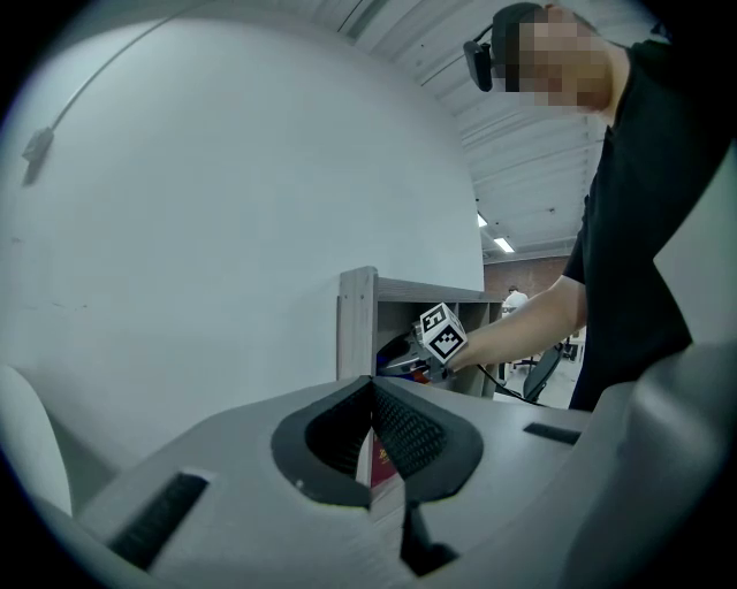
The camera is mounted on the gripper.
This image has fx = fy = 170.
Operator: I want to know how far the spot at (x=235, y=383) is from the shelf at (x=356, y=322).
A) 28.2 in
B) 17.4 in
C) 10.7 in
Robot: C)
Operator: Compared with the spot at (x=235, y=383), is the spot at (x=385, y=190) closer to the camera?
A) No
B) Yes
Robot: A)
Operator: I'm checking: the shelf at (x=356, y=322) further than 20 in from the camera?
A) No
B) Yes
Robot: A)
